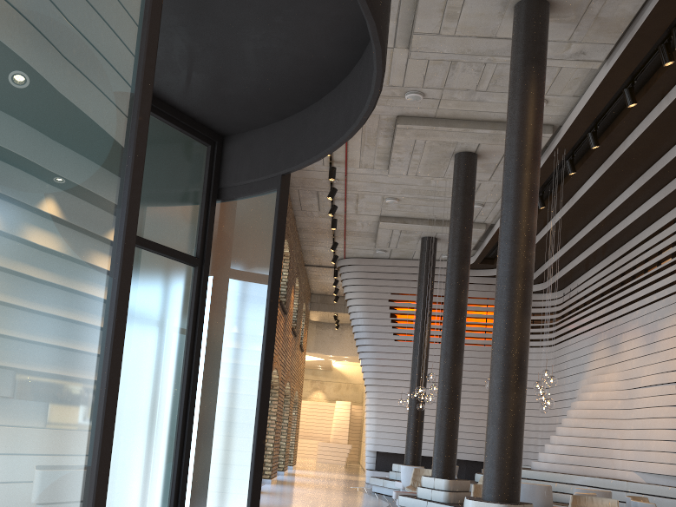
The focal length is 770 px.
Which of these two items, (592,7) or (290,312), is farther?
(290,312)

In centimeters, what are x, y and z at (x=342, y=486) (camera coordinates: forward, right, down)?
(1818, 12, 567)

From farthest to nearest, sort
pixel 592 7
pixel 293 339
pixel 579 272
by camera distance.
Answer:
pixel 293 339, pixel 579 272, pixel 592 7

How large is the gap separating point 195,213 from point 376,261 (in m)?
17.4

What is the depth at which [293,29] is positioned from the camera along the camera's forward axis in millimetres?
3027

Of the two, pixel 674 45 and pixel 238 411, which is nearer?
pixel 238 411

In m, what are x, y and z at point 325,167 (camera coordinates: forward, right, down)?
(14.60, -0.24, -1.57)

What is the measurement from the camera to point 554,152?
1252 cm

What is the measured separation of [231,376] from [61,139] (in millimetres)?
2514

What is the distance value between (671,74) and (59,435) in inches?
397

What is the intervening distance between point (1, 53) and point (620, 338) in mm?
14674

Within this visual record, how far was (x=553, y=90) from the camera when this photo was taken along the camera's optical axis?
11001 millimetres

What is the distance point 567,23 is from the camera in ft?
29.9

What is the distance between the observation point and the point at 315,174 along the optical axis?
15014 millimetres

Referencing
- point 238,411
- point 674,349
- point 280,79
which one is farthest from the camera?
point 674,349

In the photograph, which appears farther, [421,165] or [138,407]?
[421,165]

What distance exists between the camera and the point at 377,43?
2.52 meters

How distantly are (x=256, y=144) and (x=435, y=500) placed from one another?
8.95 meters

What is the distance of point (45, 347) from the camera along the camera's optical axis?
1291 mm

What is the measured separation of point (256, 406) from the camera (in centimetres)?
352

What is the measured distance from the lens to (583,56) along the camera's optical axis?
980 cm

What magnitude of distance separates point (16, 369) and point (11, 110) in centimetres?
44

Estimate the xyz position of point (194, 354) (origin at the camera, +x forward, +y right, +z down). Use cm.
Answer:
(381, -72, 51)
